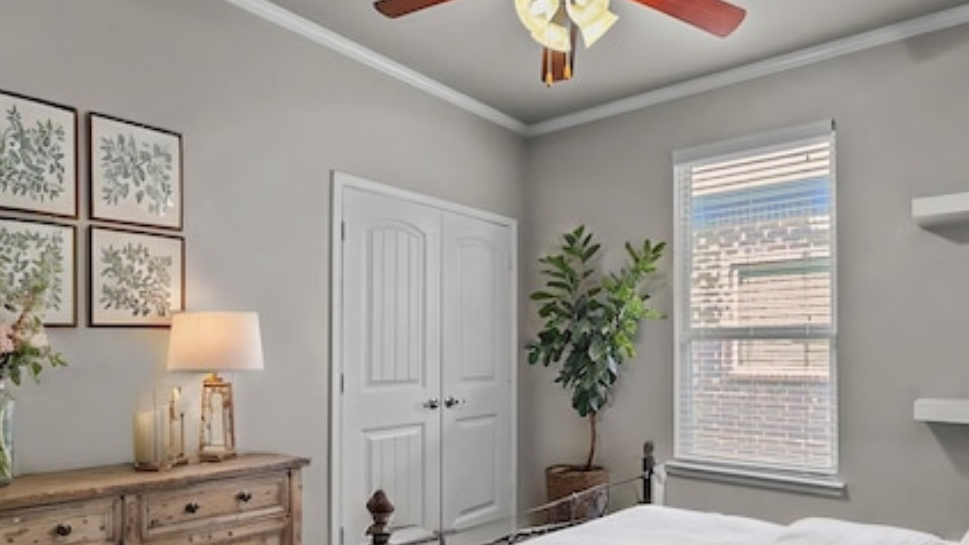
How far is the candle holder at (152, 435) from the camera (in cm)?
260.7
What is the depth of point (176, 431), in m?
2.796
